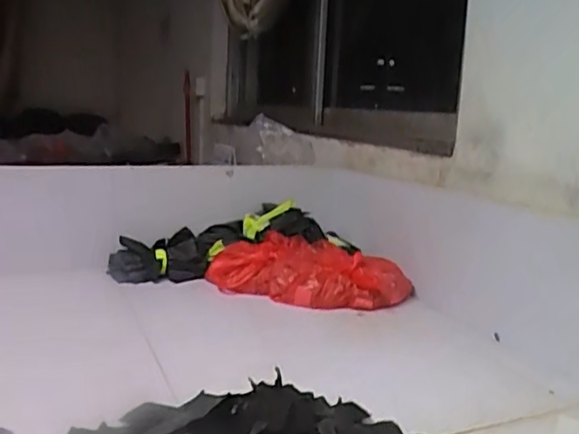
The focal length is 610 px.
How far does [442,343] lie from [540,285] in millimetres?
213

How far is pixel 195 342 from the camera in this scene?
1.452 meters

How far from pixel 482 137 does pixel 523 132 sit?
0.085m

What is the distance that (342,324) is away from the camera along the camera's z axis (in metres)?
1.227

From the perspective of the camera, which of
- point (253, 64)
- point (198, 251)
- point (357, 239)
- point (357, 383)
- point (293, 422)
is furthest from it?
point (253, 64)

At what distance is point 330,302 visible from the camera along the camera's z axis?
122.7cm

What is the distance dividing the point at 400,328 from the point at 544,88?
1.685ft

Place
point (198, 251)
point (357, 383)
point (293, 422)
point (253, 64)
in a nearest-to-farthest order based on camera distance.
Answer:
1. point (293, 422)
2. point (357, 383)
3. point (198, 251)
4. point (253, 64)

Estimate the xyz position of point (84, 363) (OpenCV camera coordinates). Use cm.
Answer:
(-50.3, 36.0, 148.6)

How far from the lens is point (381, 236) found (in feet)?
4.825

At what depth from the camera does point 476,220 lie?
1.187 metres

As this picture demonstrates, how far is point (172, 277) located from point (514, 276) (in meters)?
0.768

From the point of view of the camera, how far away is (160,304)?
1439 mm

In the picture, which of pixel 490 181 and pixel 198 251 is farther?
pixel 198 251

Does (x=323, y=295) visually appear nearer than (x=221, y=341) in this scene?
Yes

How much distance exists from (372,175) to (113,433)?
100.1cm

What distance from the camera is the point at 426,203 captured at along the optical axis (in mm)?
1330

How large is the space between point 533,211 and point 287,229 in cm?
58.0

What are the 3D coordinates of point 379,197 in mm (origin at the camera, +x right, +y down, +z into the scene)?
(225, -49, 1513)

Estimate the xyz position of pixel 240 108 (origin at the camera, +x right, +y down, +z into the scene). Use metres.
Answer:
(-0.238, -0.525, 2.934)

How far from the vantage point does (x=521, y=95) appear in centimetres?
109.1

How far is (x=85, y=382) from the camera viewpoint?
1510 millimetres

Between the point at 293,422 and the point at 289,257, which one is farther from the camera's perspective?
the point at 289,257
